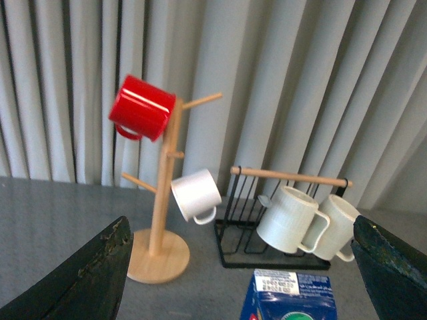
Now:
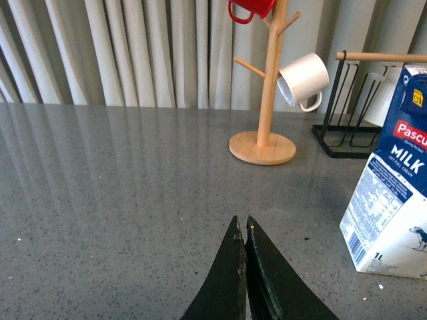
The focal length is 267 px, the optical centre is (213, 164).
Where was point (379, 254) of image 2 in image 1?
out of view
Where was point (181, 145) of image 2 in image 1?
[61, 247]
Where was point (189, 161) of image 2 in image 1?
hidden
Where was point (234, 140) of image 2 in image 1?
hidden
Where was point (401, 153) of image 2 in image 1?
out of view
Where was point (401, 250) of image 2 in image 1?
out of view
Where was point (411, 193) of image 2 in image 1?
out of view
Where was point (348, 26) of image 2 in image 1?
[254, 126]
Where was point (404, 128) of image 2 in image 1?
out of view
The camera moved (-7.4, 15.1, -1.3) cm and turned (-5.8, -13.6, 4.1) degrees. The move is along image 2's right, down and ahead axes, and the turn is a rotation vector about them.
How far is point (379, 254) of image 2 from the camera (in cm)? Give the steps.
In image 1: out of view, so can't triangulate
Depth ≈ 25.9 cm
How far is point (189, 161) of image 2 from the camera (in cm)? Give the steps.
In image 1: hidden, so can't triangulate
Depth ≈ 48.3 cm
